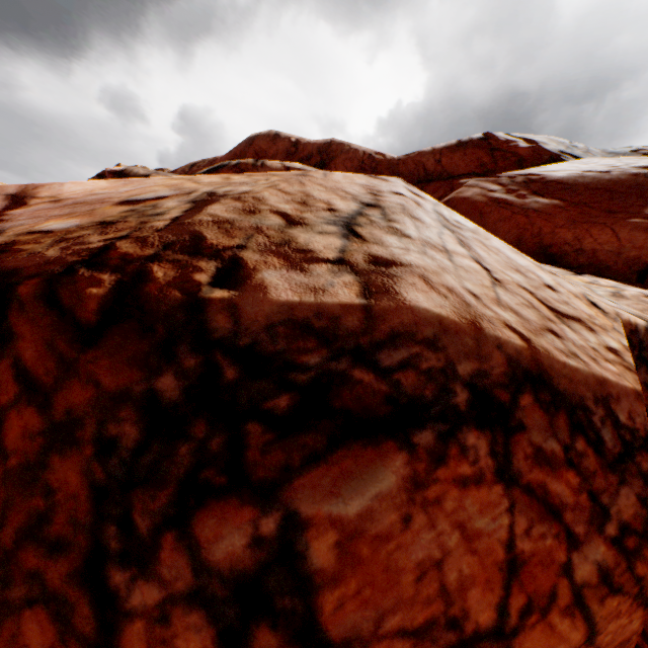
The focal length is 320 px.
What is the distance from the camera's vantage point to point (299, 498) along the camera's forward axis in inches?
83.4

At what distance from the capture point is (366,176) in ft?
16.6

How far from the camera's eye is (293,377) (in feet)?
7.54

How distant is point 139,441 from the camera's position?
78.9 inches

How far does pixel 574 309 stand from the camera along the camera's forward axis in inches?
174

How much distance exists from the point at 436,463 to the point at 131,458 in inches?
83.0

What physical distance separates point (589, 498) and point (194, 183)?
5894 millimetres

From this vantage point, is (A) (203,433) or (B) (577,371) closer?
(A) (203,433)

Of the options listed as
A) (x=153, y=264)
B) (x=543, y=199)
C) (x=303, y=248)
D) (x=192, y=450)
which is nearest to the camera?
(x=192, y=450)

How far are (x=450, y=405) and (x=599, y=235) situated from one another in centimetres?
979

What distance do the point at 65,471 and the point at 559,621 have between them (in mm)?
3816

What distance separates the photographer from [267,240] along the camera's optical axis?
10.0 ft

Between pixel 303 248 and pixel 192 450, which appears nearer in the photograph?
pixel 192 450

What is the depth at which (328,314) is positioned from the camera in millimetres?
2467

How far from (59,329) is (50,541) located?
1255 mm

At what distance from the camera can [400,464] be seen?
2.37 metres

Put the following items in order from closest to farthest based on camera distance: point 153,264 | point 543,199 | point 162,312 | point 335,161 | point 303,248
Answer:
point 162,312, point 153,264, point 303,248, point 543,199, point 335,161

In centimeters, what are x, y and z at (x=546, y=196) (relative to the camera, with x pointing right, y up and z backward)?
(744, 426, -1085)

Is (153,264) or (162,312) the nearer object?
(162,312)

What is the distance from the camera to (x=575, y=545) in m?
2.83

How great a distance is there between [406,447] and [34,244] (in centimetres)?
353

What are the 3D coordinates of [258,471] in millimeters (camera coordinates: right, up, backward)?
(-425, -958, -2107)

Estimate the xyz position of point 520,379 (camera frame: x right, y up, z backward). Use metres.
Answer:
(1.79, -0.50, -2.94)
